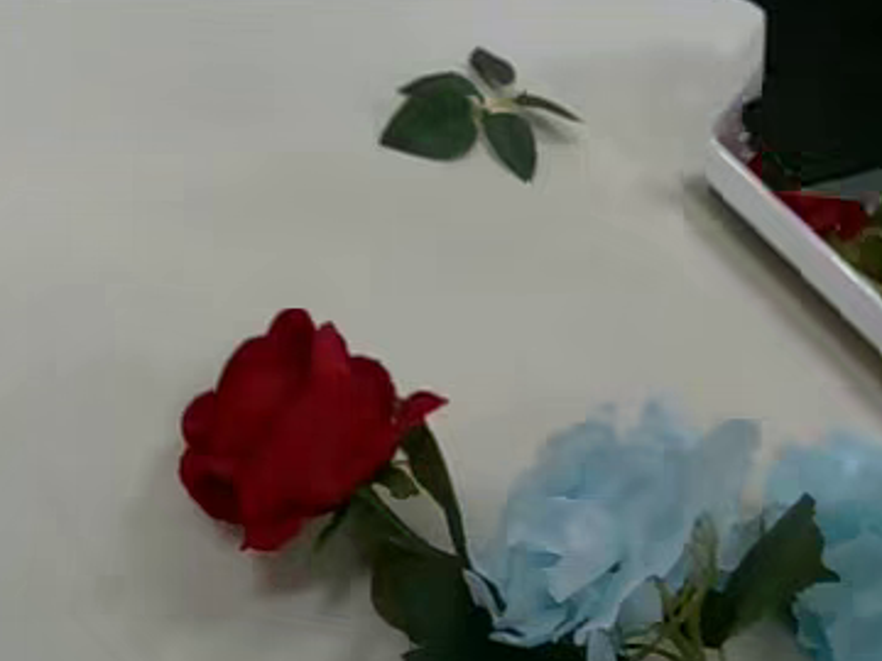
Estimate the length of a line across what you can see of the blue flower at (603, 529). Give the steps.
True span ≈ 9.7 cm
Endpoints: (516, 644), (684, 425)
Span in pixels = sqrt((684 - 516)^2 + (644 - 425)^2) = 276 px
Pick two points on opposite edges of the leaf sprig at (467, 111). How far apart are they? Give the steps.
True span ≈ 8.6 cm
Endpoints: (407, 86), (535, 140)
Span in pixels = sqrt((535 - 407)^2 + (140 - 86)^2) = 139 px
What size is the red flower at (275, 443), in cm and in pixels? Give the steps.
True span ≈ 7.6 cm
Endpoints: (210, 512), (357, 358)
Span in pixels = sqrt((357 - 210)^2 + (512 - 358)^2) = 213 px
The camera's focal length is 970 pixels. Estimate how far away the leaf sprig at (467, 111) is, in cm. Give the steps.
Depth = focal length * true span / span in pixels = 970 * 8.6 / 139 = 60.0 cm
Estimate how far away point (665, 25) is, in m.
0.826
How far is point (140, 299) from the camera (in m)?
0.394
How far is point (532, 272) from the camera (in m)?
0.527
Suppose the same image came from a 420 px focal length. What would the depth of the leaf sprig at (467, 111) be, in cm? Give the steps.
Depth = focal length * true span / span in pixels = 420 * 8.6 / 139 = 26.0 cm
